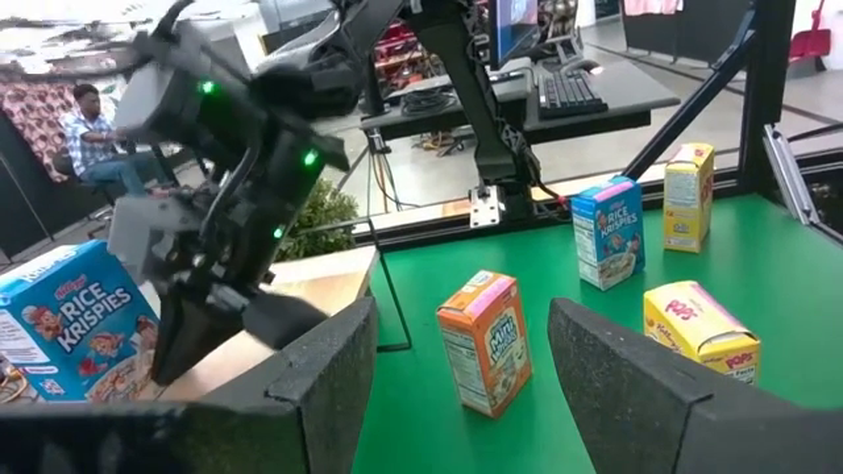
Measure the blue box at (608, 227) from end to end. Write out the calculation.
Real span ~ 13.0 cm
Endpoints: (604, 183), (614, 285)
Span in the image = sqrt((614 - 604)**2 + (285 - 183)**2) = 102 px
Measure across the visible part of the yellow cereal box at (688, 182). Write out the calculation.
Real span ~ 13.7 cm
Endpoints: (684, 250), (691, 143)
Span in the image = sqrt((691 - 684)**2 + (250 - 143)**2) = 107 px
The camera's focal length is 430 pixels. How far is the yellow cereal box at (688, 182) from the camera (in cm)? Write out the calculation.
Depth = focal length * real span / span in the image = 430 * 13.7 / 107 = 55.1 cm
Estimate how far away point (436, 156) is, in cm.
402.9
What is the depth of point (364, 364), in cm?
9.2
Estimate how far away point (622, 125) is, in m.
1.025
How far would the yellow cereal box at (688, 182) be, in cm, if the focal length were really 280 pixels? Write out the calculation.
Depth = focal length * real span / span in the image = 280 * 13.7 / 107 = 35.9 cm
